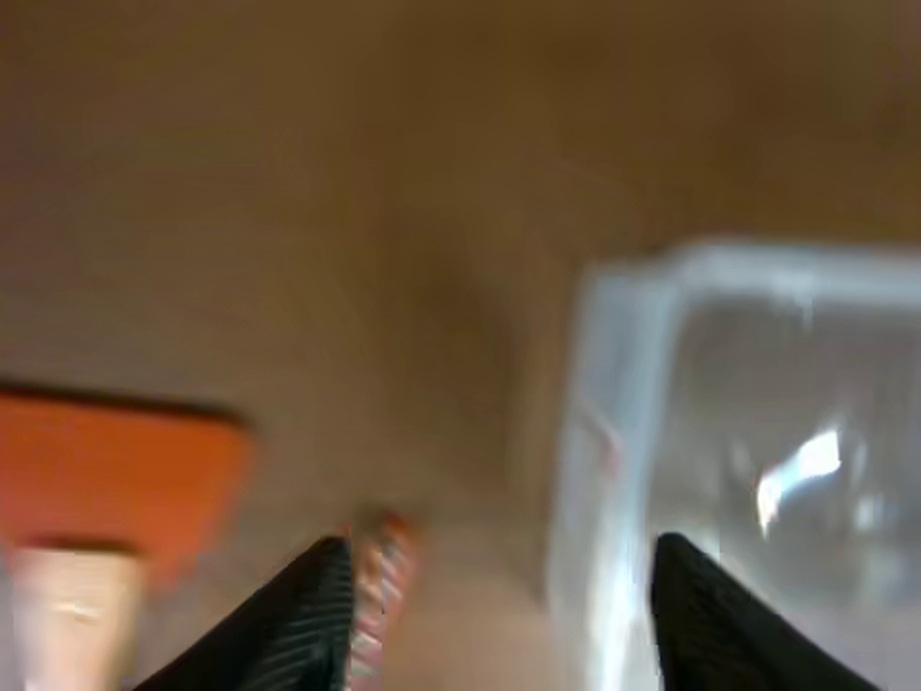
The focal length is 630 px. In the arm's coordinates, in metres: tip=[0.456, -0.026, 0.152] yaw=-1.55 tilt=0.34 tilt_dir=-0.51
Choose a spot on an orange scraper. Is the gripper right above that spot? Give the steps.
Orange scraper: pixel (102, 473)
Spot straight below the gripper: (434, 362)
Error right in the image ≈ -0.126 m
Error up in the image ≈ -0.038 m
Image right, in the arm's axes = (cos(yaw), sin(yaw)) = (cos(-1.55), sin(-1.55)) = (0.021, -1.000)
Image up, in the arm's axes = (-sin(yaw), cos(yaw)) = (1.000, 0.021)
Move = error right × image right + error up × image up = -0.126 × (0.021, -1.000) + (-0.038) × (1.000, 0.021) = (-0.041, 0.125) m
New position = tip + move = (0.456, -0.026) + (-0.041, 0.125) = (0.415, 0.099) m
Length of the move = √((-0.041)² + 0.125²) = 0.132 m
Lined up (within 0.02 m)? 0.132 ≥ 0.02, so no
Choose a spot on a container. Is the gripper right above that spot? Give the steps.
Container: pixel (843, 413)
Spot straight below the gripper: (434, 362)
Error right in the image ≈ 0.191 m
Error up in the image ≈ -0.029 m
Image right, in the arm's axes = (cos(yaw), sin(yaw)) = (cos(-1.55), sin(-1.55)) = (0.021, -1.000)
Image up, in the arm's axes = (-sin(yaw), cos(yaw)) = (1.000, 0.021)
Move = error right × image right + error up × image up = 0.191 × (0.021, -1.000) + (-0.029) × (1.000, 0.021) = (-0.025, -0.192) m
New position = tip + move = (0.456, -0.026) + (-0.025, -0.192) = (0.431, -0.218) m
Length of the move = √((-0.025)² + (-0.192)²) = 0.194 m
Lined up (within 0.02 m)? 0.194 ≥ 0.02, so no
